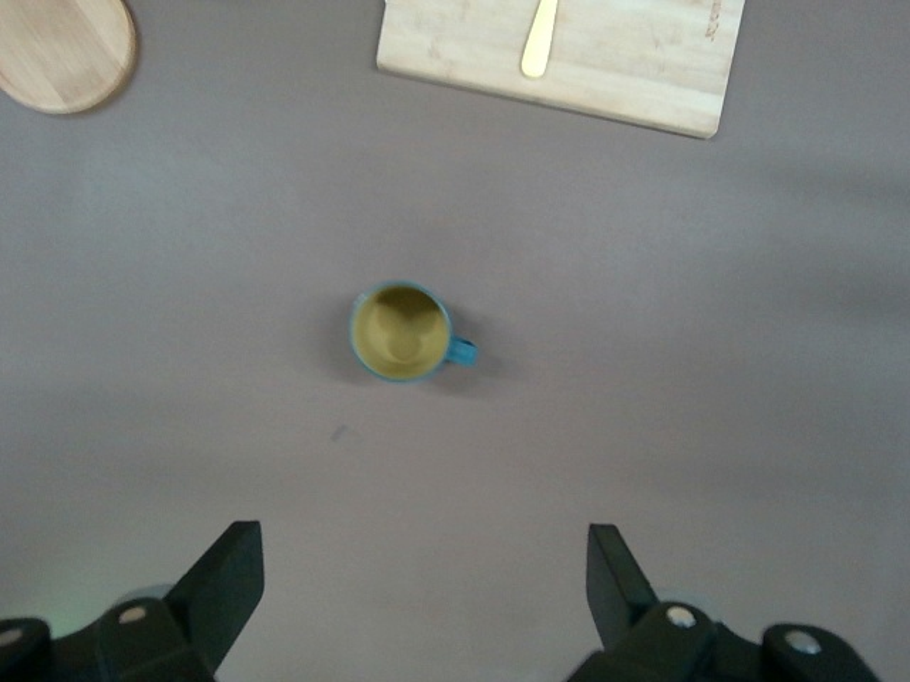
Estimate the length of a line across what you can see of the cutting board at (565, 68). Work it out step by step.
Real size ~ 33.2 cm
Edges: (380, 68), (730, 68)
Size in pixels = 730 - 380 = 350 px
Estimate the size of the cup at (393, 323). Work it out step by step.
Real size ~ 9.3 cm
Edges: (369, 290), (431, 373)
Size in pixels = sqrt((431 - 369)**2 + (373 - 290)**2) = 104 px
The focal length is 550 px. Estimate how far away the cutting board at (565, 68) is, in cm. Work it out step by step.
Depth = focal length * real size / size in pixels = 550 * 33.2 / 350 = 52.2 cm
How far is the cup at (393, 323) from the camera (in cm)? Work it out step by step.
Depth = focal length * real size / size in pixels = 550 * 9.3 / 104 = 49.2 cm
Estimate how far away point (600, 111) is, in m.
0.52
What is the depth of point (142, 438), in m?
0.54
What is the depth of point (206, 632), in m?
0.12
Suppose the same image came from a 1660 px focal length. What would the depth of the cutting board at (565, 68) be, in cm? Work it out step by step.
Depth = focal length * real size / size in pixels = 1660 * 33.2 / 350 = 157.5 cm
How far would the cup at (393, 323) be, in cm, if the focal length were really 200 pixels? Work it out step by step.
Depth = focal length * real size / size in pixels = 200 * 9.3 / 104 = 17.9 cm
